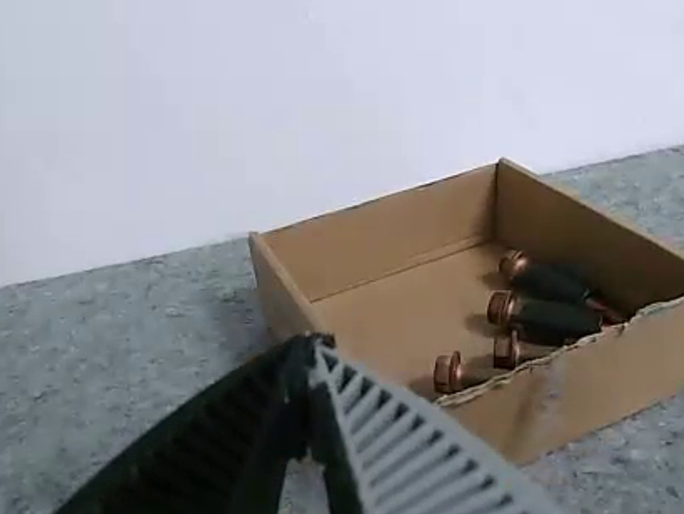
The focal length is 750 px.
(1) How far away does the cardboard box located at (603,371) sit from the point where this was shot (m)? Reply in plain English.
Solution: The estimated depth of the cardboard box located at (603,371) from the camera is 0.280 m.
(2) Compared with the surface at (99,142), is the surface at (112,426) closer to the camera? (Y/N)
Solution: Y
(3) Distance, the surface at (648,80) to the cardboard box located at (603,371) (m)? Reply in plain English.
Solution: The estimated distance from the cardboard box located at (603,371) to the surface at (648,80) is 0.292 m.
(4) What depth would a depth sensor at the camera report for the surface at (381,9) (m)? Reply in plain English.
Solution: Seen from the camera, the surface at (381,9) lies at a depth of 0.440 m.
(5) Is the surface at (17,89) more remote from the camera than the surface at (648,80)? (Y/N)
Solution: N
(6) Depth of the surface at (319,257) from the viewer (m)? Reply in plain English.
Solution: Along the camera's viewing axis, the surface at (319,257) is 0.389 m out.
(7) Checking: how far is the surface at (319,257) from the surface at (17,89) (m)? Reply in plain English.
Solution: A string stretched from the surface at (319,257) to the surface at (17,89) would measure 0.195 m.
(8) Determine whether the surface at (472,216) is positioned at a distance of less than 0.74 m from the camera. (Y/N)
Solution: Y
